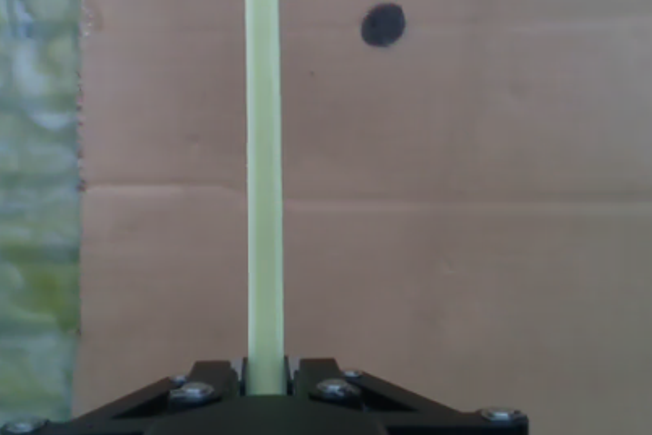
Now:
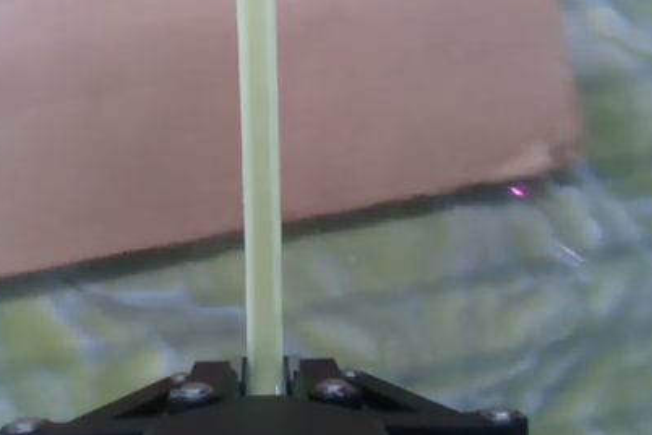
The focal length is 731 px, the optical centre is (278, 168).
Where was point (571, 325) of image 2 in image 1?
out of view
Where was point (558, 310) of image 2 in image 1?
out of view
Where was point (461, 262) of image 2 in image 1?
hidden
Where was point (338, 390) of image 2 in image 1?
on the gripper
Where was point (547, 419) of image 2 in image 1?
out of view
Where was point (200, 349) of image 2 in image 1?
out of view
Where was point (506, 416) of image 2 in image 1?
on the gripper
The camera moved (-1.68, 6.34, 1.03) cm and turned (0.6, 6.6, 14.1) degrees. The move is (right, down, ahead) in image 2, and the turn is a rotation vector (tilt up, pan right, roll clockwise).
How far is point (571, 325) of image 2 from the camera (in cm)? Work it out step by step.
Match in image 1: out of view, so can't triangulate
Depth ≈ 35.1 cm
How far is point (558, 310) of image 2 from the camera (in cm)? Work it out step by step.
Match in image 1: out of view, so can't triangulate
Depth ≈ 35.0 cm
